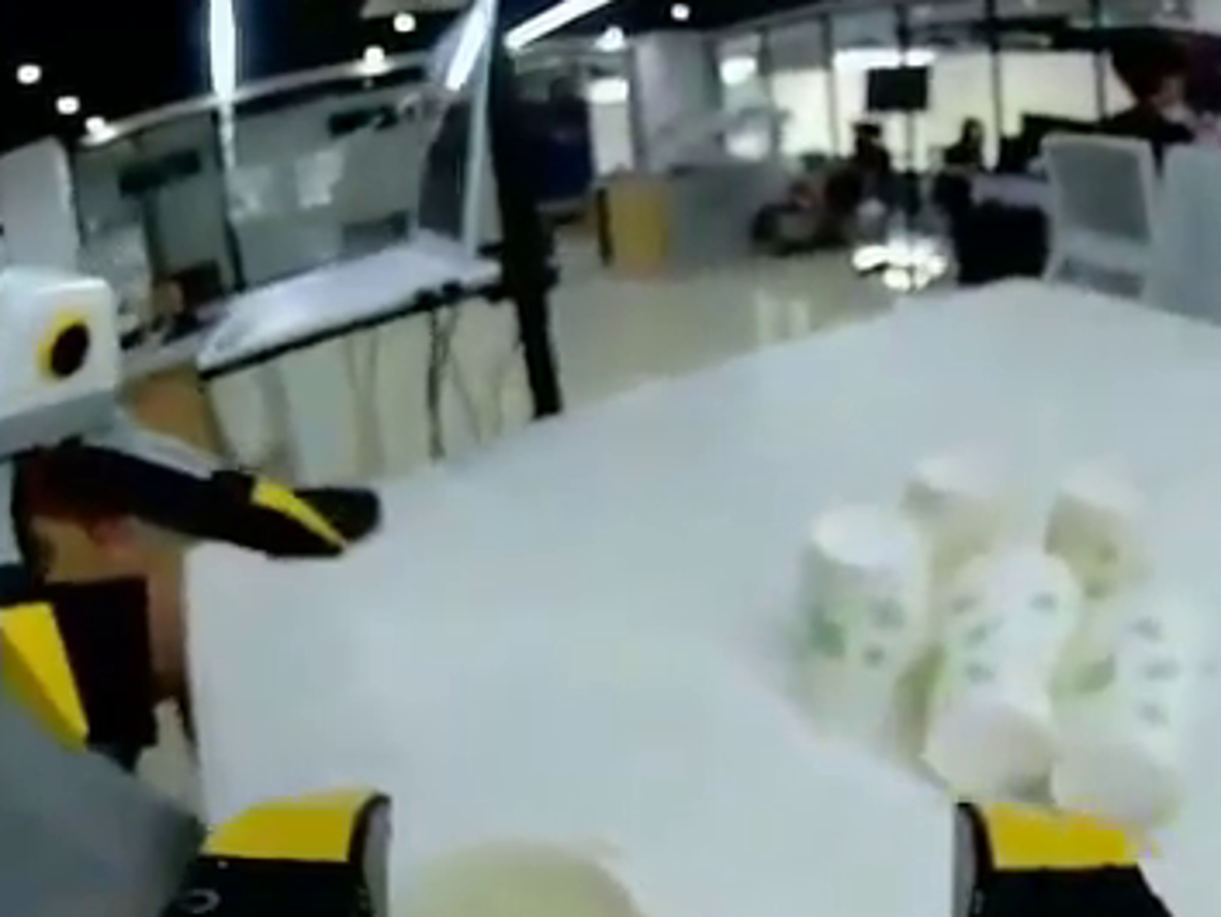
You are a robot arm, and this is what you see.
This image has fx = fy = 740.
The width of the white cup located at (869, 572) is 5.3 cm.
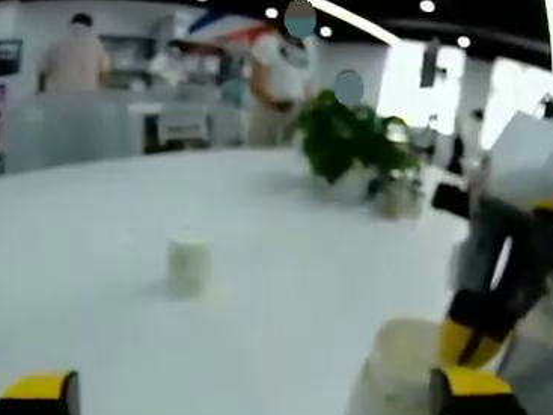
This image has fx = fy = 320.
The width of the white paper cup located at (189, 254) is 5.8 cm.
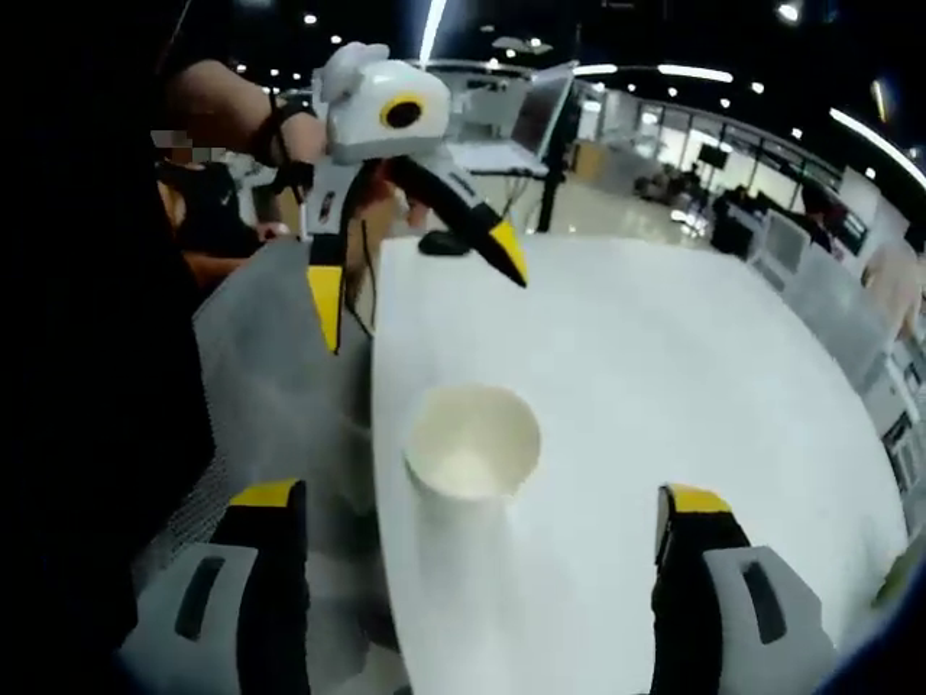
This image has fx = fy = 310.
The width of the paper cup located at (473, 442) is 7.0 cm.
